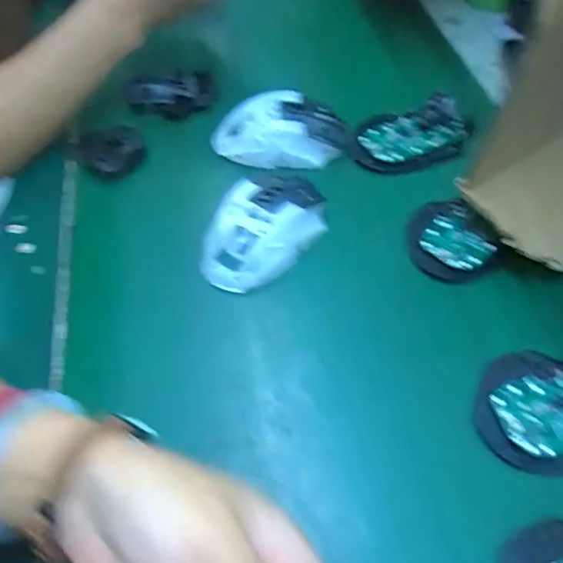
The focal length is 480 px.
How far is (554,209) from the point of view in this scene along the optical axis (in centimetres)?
36.2

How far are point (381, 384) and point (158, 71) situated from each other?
0.367 m

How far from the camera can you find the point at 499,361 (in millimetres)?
320

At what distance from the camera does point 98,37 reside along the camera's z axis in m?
0.428

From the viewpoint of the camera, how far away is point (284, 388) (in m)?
0.310

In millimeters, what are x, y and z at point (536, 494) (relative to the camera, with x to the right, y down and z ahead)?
(143, 120, 271)

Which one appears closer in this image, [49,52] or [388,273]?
[388,273]

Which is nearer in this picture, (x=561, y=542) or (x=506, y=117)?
(x=561, y=542)

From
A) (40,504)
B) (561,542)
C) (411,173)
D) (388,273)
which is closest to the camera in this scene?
(40,504)

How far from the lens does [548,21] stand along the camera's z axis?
245mm

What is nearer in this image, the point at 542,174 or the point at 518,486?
the point at 518,486

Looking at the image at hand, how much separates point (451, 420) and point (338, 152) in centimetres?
24.3

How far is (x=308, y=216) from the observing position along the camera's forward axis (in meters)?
0.366

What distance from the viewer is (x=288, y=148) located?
0.411 meters

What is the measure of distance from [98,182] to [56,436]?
256 mm

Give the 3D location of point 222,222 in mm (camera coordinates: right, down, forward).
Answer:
(-43, -43, 354)

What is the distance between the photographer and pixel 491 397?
298 millimetres

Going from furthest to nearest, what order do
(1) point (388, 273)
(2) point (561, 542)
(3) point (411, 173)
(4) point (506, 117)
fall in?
(3) point (411, 173) > (1) point (388, 273) > (4) point (506, 117) > (2) point (561, 542)

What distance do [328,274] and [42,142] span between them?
28.8 centimetres

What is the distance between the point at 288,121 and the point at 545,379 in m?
0.274

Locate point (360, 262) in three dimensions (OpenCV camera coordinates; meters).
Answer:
(0.060, -0.014, 0.365)

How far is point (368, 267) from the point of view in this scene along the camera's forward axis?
363mm

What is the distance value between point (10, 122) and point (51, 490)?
1.128ft
